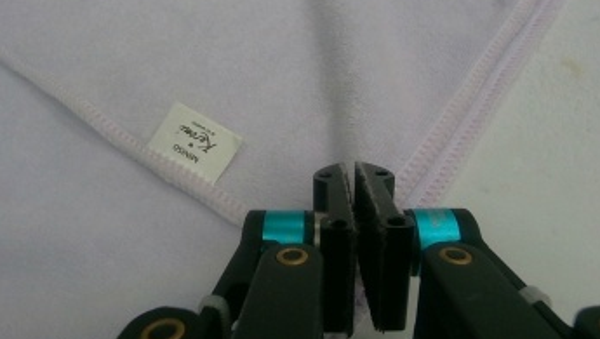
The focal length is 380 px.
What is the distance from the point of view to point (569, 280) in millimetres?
104

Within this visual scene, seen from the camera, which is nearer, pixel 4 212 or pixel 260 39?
pixel 4 212

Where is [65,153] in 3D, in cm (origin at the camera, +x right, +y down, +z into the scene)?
(-8.4, -0.5, 13.7)

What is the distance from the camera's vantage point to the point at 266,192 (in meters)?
0.12

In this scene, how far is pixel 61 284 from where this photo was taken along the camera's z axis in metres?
0.11

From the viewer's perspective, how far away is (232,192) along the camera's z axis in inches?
4.91

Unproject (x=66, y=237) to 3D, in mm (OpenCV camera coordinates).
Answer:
(-74, 21, 120)

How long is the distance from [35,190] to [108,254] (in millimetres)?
39

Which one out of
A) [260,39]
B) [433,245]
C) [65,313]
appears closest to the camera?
[433,245]

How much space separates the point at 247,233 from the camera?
8.3 cm

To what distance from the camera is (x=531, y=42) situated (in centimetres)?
15.2

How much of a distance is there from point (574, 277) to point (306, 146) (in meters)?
0.09

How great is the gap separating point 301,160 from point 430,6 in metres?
0.10

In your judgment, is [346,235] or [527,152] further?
[527,152]

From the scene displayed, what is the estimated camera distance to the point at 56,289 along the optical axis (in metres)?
0.11

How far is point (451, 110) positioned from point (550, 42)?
57mm

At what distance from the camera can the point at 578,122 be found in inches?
5.15

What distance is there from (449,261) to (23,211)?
13.2 cm

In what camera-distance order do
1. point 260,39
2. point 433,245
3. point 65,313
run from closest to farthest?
point 433,245
point 65,313
point 260,39

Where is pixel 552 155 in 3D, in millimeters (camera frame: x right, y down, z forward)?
(85, -5, 125)

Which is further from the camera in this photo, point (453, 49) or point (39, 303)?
point (453, 49)

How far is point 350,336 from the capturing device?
0.08 meters

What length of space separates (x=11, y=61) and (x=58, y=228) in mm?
90
